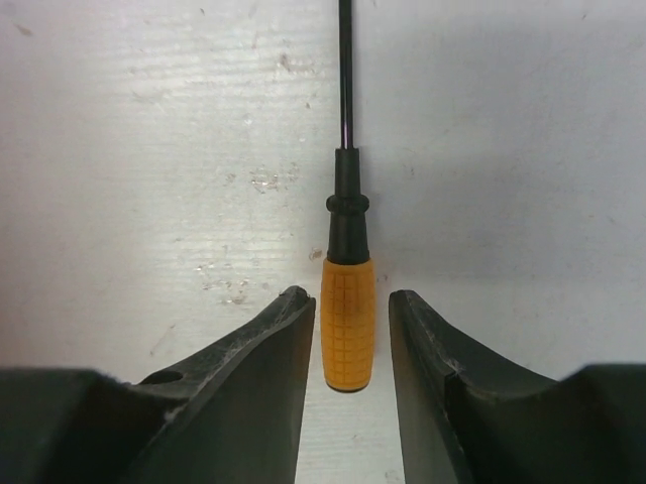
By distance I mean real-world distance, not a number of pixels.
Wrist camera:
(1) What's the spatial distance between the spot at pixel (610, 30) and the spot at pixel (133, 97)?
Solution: Roughly 171 mm.
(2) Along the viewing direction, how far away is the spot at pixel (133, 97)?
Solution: I'd estimate 167 mm.
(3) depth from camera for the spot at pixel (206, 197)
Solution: Somewhere near 177 mm.
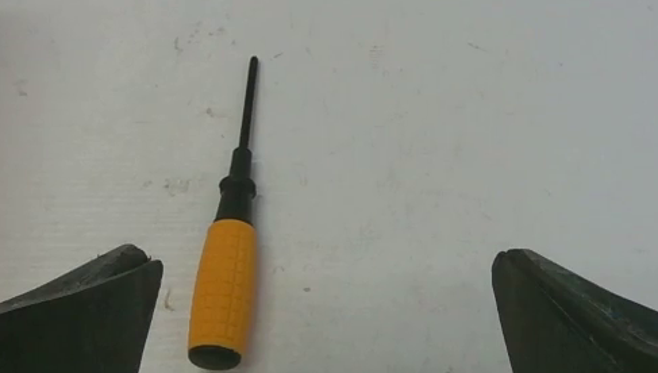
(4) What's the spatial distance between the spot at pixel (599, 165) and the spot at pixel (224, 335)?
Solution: Roughly 190 mm.
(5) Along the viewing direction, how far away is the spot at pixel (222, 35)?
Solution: I'd estimate 314 mm.
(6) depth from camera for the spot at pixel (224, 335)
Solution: Somewhere near 202 mm.
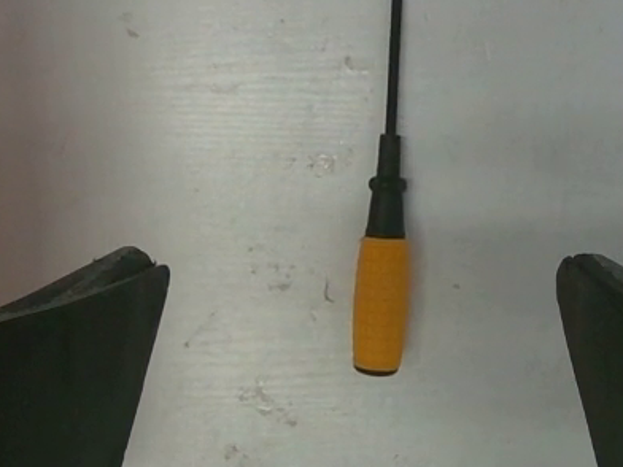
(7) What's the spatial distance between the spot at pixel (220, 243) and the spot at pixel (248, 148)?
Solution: Roughly 43 mm.
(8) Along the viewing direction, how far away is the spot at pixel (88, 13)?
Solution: I'd estimate 296 mm.
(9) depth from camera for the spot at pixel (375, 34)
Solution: Somewhere near 280 mm.
